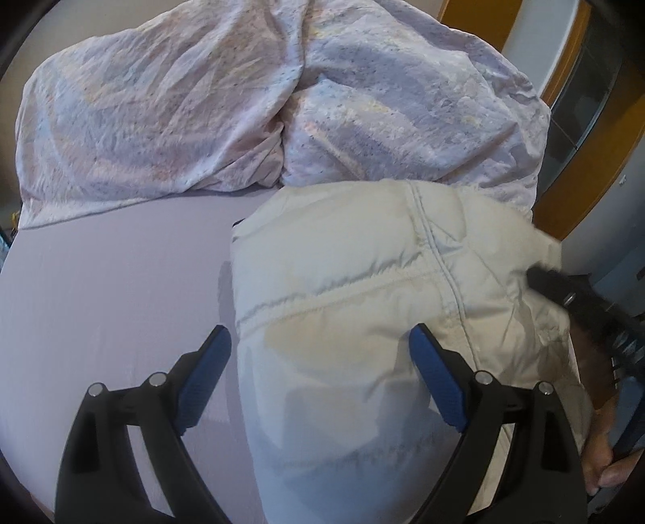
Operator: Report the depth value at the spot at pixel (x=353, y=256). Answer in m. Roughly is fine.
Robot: Roughly 0.14 m.
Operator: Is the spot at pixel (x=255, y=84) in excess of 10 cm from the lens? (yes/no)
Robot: Yes.
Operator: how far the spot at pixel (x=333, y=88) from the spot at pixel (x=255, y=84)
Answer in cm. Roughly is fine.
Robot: Roughly 10 cm.
